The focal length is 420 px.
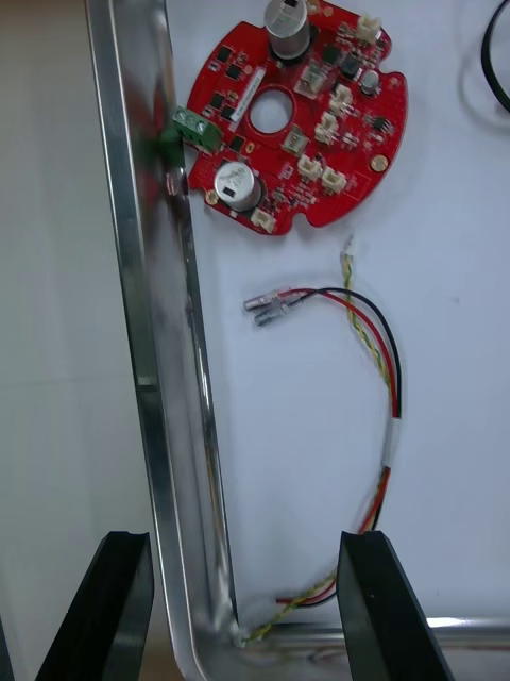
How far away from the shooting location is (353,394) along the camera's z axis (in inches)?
7.56

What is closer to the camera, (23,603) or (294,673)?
(294,673)

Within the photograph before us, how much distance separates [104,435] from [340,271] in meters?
0.139

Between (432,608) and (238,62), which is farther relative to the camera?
(432,608)

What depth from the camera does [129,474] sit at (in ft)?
0.698

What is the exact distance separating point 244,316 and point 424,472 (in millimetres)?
111

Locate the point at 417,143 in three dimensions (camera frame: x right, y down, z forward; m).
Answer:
(0.072, -0.082, 0.174)

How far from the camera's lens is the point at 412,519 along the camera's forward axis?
0.199m

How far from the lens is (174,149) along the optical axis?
183 millimetres

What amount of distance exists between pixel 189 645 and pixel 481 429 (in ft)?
0.539

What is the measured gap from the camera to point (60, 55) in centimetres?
18.5

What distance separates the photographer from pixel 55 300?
0.202 meters

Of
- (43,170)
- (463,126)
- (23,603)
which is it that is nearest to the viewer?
(463,126)

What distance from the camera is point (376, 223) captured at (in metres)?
0.180

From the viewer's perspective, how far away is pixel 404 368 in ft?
0.617

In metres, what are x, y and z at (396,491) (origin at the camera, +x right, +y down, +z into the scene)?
(0.071, 0.071, 0.197)

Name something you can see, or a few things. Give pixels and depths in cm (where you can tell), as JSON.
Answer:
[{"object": "white liner", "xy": [458, 320], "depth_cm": 18.3}, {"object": "black cable", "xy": [486, 63]}, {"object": "table", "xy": [52, 320], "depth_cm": 20.4}]

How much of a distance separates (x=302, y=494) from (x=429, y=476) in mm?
60
